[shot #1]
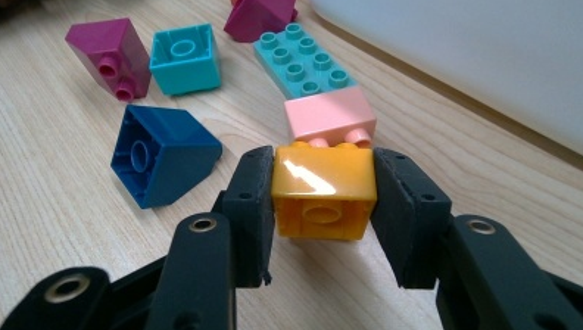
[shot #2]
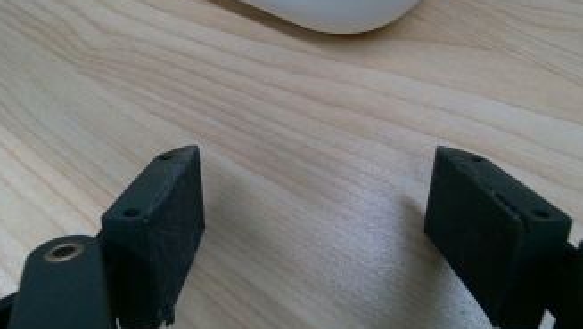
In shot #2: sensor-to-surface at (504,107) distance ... 126 millimetres.
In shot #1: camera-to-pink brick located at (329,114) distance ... 117 millimetres.
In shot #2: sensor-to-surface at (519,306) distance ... 62 millimetres.
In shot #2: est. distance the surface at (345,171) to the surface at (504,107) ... 58 millimetres.
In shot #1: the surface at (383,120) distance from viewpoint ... 157 millimetres.
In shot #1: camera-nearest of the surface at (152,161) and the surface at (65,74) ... The surface at (152,161).
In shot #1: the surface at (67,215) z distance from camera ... 142 millimetres.
